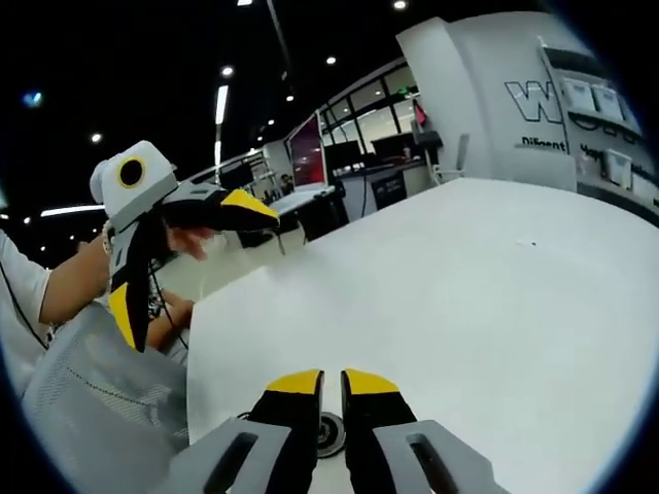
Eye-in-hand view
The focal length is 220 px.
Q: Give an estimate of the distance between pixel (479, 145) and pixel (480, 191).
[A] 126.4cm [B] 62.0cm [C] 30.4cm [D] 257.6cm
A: A
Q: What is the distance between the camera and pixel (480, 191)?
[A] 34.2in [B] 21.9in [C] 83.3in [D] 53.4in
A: B
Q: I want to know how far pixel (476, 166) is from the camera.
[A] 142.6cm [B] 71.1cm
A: A
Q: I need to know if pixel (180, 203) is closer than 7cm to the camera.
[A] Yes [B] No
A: B
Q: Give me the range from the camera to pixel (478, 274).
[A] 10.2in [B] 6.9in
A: A
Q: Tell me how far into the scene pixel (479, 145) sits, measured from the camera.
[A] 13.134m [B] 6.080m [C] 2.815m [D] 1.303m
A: D
